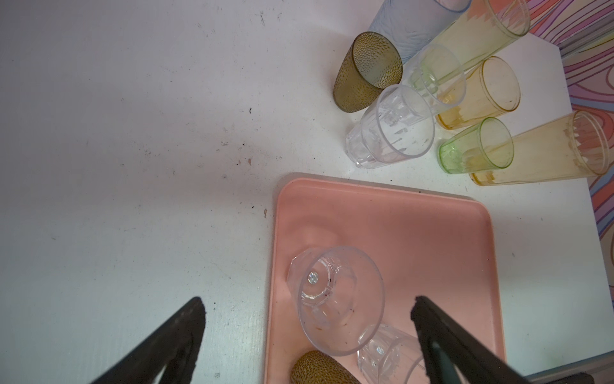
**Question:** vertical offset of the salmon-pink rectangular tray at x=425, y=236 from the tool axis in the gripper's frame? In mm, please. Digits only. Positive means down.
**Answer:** 127

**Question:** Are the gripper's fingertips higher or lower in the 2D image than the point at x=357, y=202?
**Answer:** lower

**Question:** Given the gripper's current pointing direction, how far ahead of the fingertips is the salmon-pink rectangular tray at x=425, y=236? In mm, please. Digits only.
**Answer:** 208

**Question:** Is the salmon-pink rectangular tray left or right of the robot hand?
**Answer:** right

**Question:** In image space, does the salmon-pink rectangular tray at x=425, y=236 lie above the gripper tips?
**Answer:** yes

